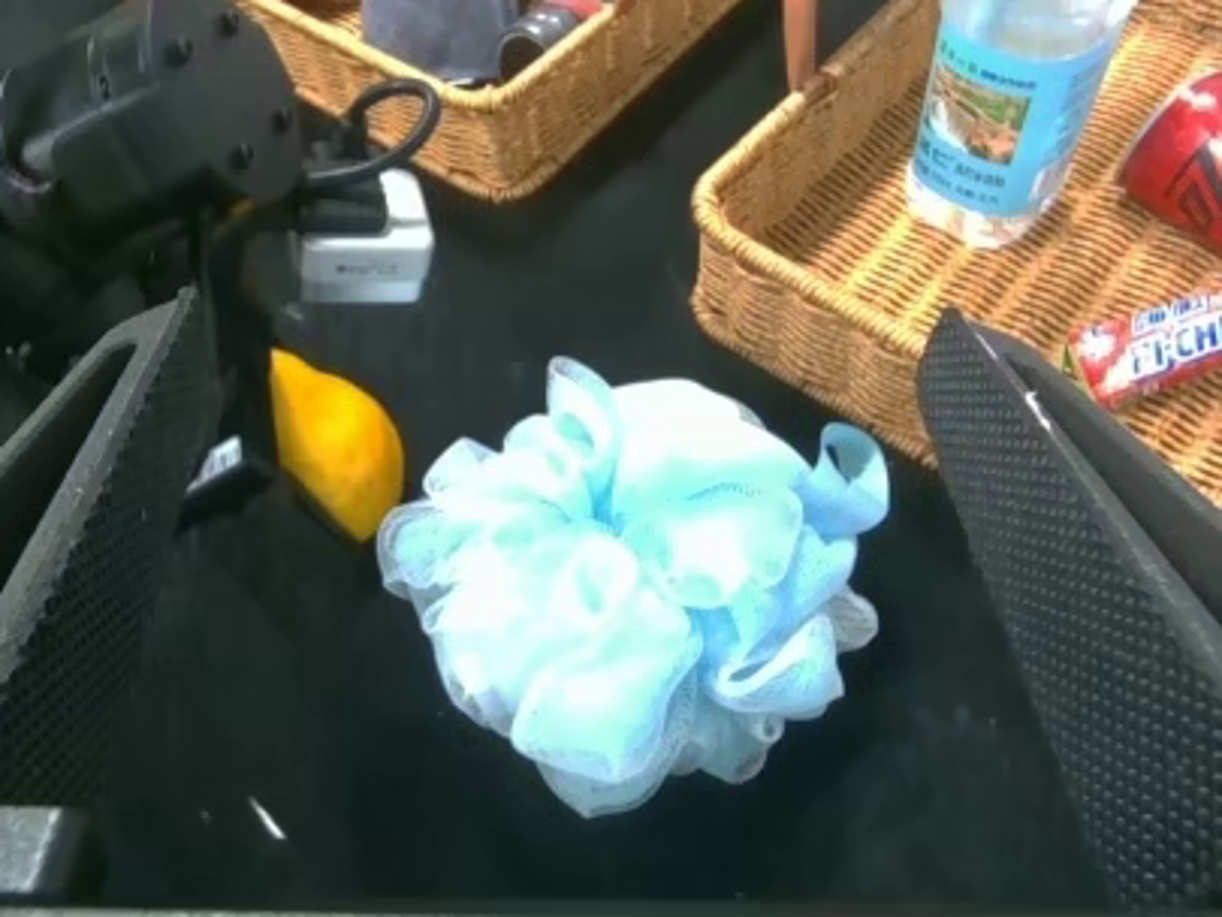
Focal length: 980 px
[request] What's the actual width across the puff, in centimetres?
[reply] 13.0 cm.
[request] I want to know how far the pear is from the camera. (in centimetres)
[reply] 37.0 cm.
